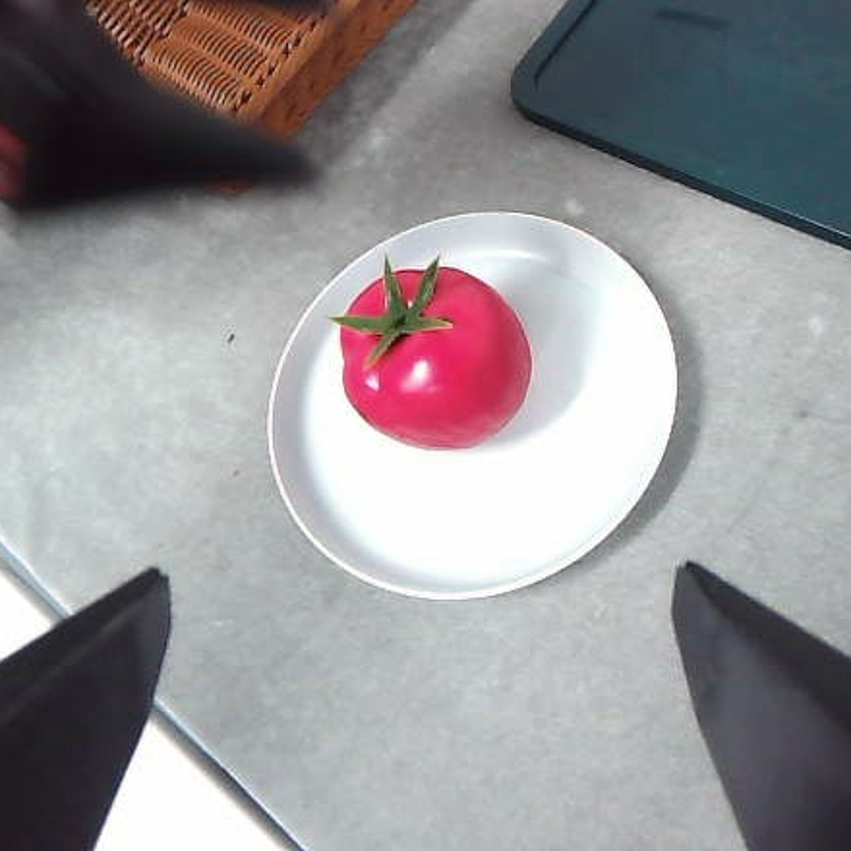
Does moving the tomato near <434, 343> to where the basket near <219, 62> is mean moving it farther from the camera or closer to the camera?
farther
To land on the white plate near <486, 521>, should the basket near <219, 62> move up or down on screen?
down
In this photo, would you say the tomato near <434, 343> is down or up from the dark tray near <817, 72>?
down
In the photo, is the tomato near <434, 343> further right or further left than the basket near <219, 62>?
right
Is the tomato near <434, 343> broader than 1 in?
yes
I need the dark tray near <817, 72> at the tomato near <434, 343>. Do I move it left or right in the picture?
left
The white plate near <486, 521> is where the basket near <219, 62> has to end up. Which way does it move, left or right?
right
